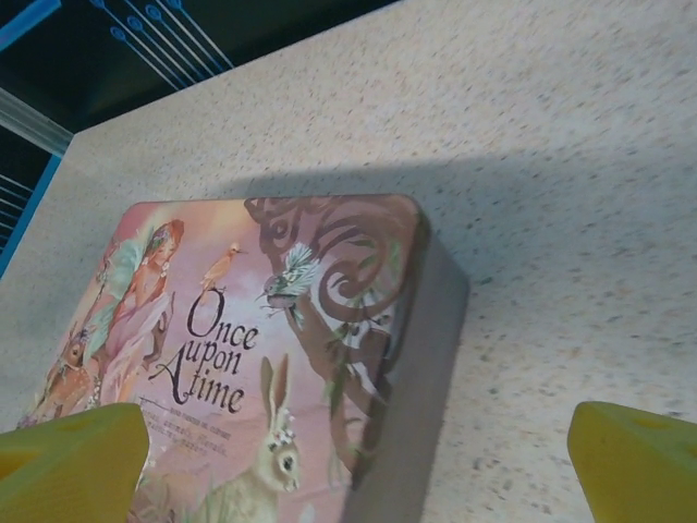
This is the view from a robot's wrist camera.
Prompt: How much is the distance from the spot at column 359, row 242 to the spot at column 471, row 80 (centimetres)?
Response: Somewhere around 19.4 centimetres.

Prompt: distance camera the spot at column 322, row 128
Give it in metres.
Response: Somewhere near 0.377 metres.

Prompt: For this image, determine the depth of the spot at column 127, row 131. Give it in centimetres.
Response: About 60.5 centimetres from the camera.

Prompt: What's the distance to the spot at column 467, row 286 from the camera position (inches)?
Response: That's 9.6 inches.

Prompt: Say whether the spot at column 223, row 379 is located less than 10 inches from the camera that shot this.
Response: yes

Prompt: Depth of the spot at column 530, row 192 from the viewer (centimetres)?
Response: Maybe 25.2 centimetres.

